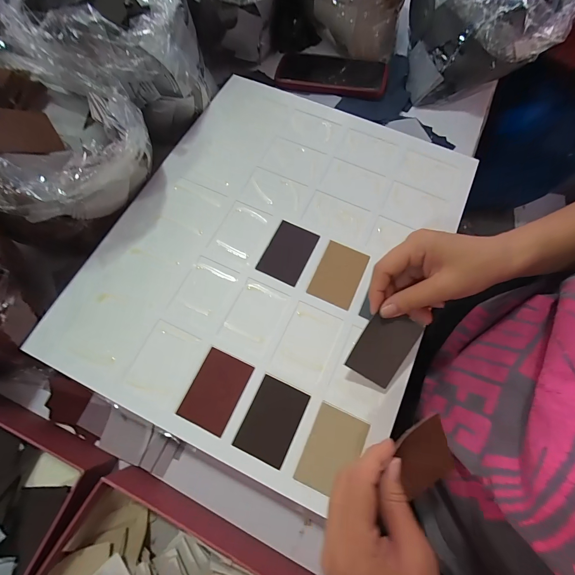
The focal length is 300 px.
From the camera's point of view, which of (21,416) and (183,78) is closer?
(21,416)

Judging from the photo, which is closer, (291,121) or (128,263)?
(128,263)

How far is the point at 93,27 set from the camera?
0.967ft

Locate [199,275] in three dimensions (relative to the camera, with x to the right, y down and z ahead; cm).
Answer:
(-9.5, -1.3, 32.7)

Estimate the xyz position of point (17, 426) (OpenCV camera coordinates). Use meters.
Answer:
(-0.244, 0.126, 0.273)

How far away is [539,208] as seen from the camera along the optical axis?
1.240 m

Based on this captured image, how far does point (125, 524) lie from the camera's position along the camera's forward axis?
0.281 meters

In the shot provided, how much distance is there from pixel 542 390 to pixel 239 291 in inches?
10.36

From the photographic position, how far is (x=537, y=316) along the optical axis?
0.290m

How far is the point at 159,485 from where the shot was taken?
0.289 metres

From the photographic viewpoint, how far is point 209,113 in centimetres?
41.1

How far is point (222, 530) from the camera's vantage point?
272 mm

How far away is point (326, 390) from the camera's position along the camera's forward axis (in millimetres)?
286

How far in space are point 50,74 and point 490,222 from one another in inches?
57.50

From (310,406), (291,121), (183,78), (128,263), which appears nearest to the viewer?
(310,406)

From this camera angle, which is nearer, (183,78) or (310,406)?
(310,406)

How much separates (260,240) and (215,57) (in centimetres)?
33.4

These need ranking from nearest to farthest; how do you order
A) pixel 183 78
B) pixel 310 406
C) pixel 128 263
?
1. pixel 310 406
2. pixel 128 263
3. pixel 183 78

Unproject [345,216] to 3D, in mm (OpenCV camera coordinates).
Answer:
(68, -82, 351)

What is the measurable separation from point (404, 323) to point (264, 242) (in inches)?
6.70

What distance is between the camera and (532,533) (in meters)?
0.173

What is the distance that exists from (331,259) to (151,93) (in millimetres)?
284

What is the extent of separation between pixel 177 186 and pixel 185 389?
0.236m
